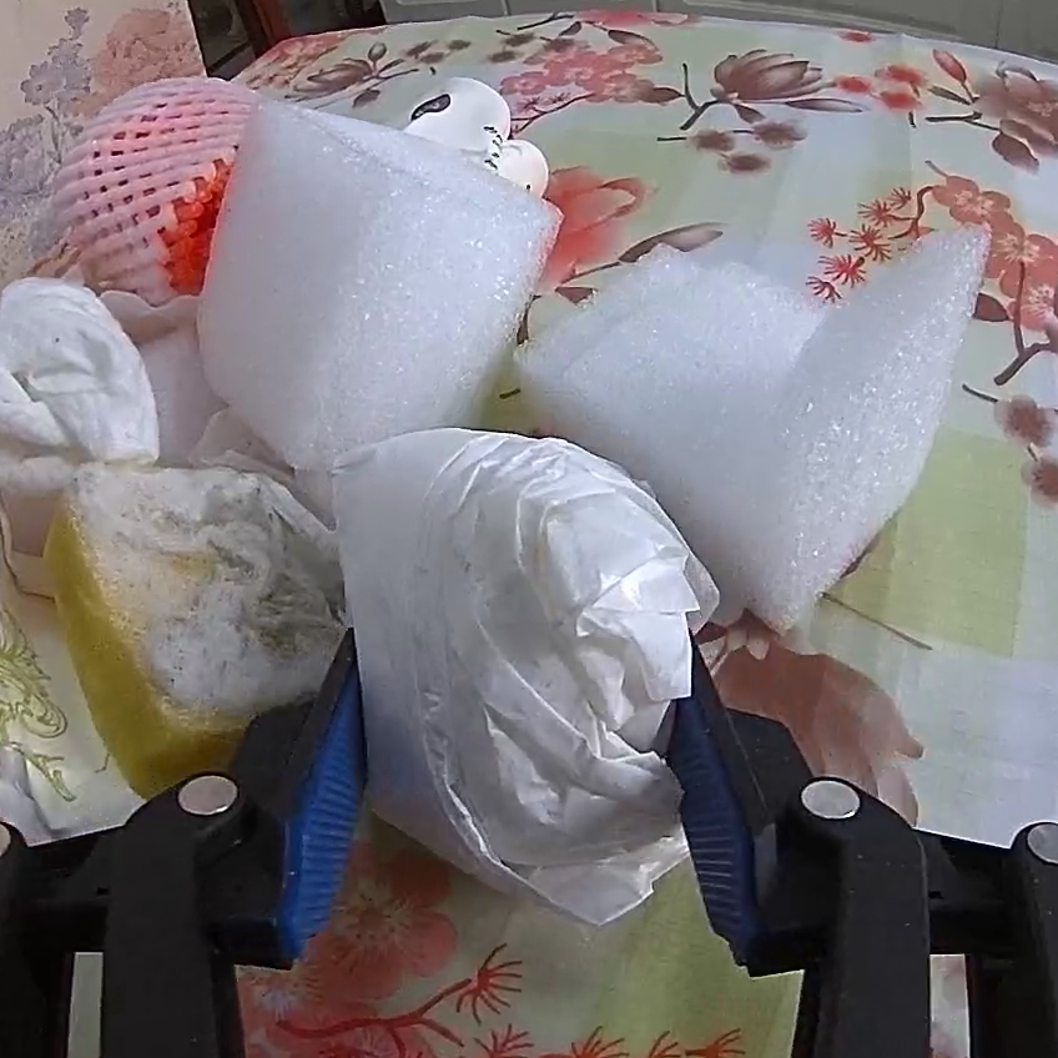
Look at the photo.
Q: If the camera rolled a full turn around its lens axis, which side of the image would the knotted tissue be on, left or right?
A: Left.
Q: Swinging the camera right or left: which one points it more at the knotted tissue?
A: Left.
